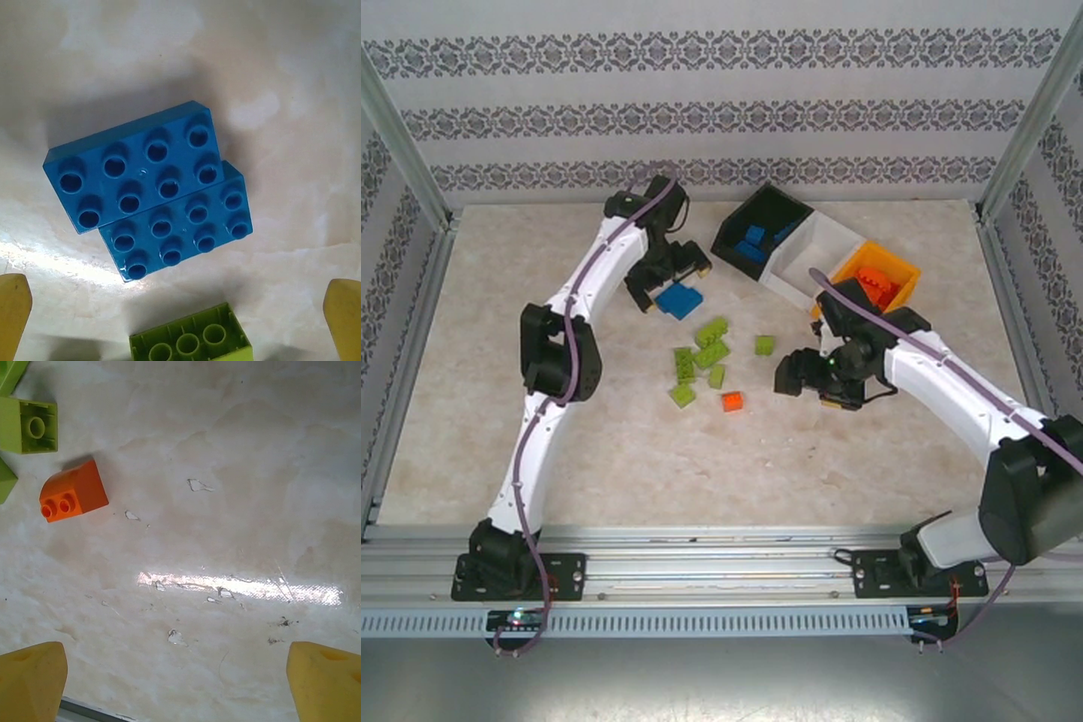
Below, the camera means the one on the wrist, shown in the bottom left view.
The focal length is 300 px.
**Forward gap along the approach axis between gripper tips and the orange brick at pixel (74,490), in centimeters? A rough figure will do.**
11 cm along the approach axis.

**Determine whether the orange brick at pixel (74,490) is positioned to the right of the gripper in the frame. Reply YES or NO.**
NO.

